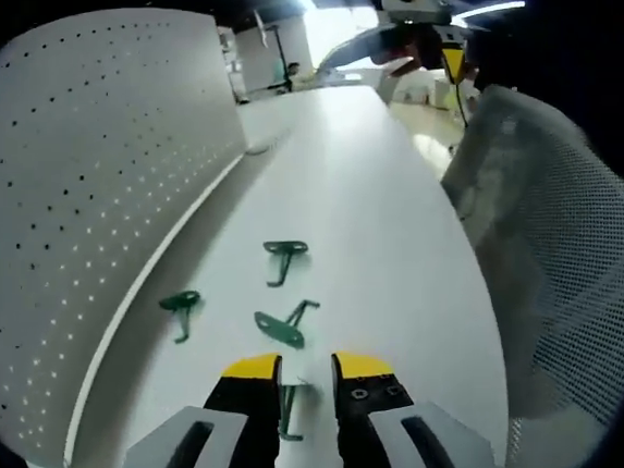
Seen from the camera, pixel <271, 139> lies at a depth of 57.2 cm.
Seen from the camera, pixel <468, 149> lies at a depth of 25.6 cm.
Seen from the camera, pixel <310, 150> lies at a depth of 45.9 cm.
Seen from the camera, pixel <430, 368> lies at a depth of 12.7 cm.
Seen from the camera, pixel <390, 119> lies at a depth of 61.1 cm.
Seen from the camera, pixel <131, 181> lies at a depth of 21.6 cm.
